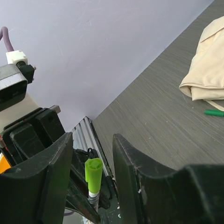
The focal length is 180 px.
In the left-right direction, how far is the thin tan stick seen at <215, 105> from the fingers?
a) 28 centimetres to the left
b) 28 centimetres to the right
b
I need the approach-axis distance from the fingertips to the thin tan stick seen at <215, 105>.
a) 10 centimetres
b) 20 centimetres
b
